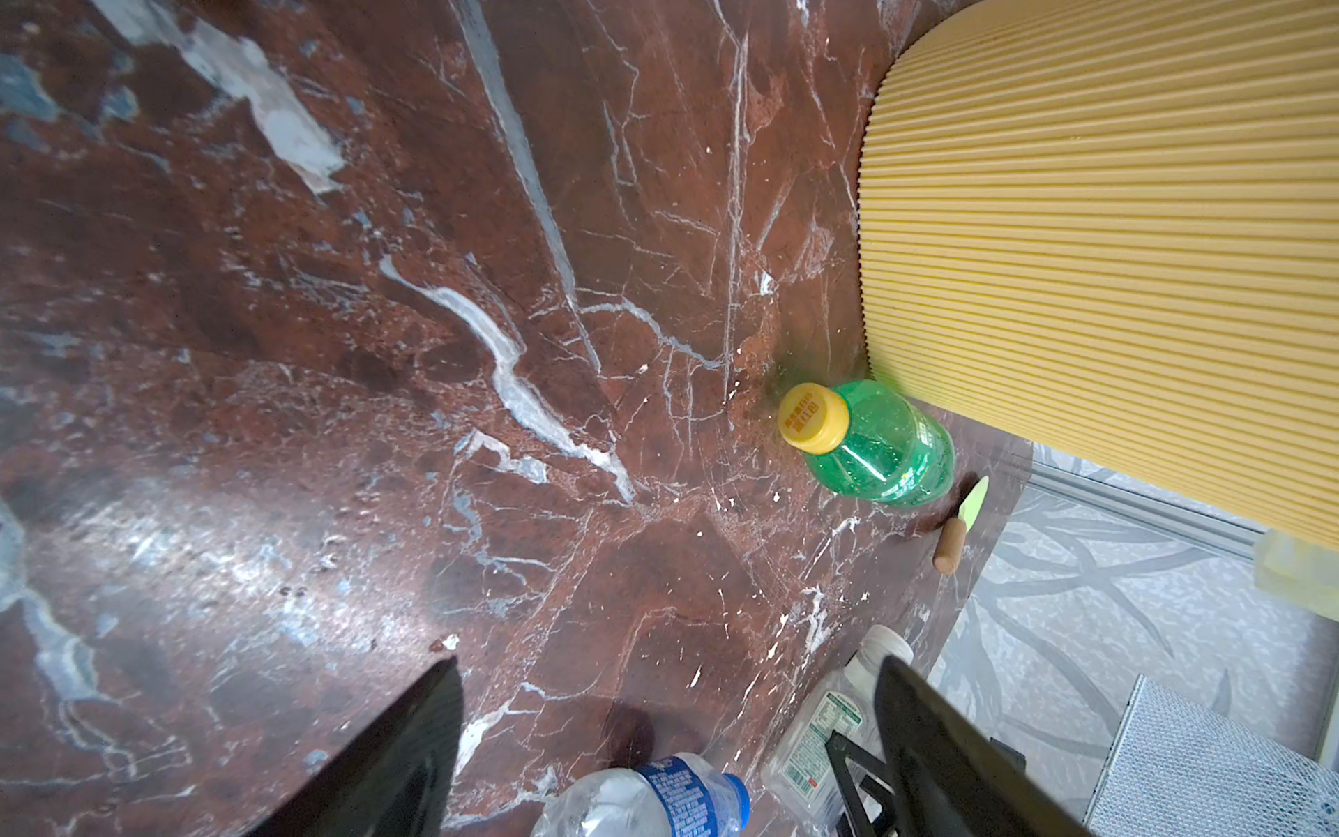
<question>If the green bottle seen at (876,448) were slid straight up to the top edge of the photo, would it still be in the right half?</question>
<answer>Yes</answer>
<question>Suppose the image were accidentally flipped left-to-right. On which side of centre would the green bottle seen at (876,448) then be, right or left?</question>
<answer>Left</answer>
